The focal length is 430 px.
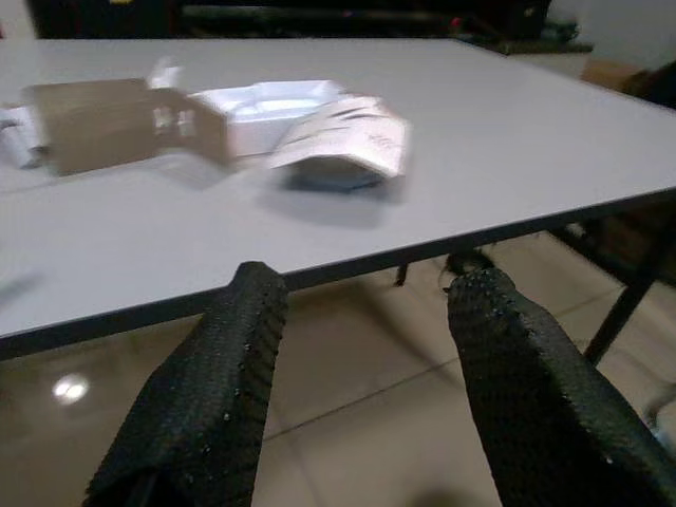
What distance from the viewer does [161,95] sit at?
0.33 m

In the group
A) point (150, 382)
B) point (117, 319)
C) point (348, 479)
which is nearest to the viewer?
point (150, 382)

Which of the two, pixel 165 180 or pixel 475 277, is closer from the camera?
pixel 475 277

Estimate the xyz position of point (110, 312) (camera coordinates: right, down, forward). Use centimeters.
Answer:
(-11.2, 3.2, 21.1)

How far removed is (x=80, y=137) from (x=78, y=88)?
35mm

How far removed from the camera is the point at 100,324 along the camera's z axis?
0.701 feet

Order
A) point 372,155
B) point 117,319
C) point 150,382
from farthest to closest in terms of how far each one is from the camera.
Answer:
point 372,155, point 117,319, point 150,382

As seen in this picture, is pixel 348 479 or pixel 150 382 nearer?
pixel 150 382

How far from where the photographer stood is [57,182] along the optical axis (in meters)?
0.31

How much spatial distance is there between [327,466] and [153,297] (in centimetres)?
72.5

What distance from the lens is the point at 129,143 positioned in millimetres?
339

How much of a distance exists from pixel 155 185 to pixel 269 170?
0.09 m

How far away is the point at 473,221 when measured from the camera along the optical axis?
0.31 metres

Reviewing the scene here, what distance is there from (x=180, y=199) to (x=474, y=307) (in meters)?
0.26

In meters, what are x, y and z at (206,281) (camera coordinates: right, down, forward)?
(-0.071, 0.018, 0.234)

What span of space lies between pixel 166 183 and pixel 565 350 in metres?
0.31

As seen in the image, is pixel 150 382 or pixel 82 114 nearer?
pixel 150 382

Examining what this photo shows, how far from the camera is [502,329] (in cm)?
7.9

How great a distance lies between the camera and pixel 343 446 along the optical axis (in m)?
0.85

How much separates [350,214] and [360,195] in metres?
0.03

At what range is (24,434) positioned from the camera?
84.6cm

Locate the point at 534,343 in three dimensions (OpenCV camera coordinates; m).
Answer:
(0.032, 0.015, 0.069)

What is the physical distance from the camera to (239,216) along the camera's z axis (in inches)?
11.59
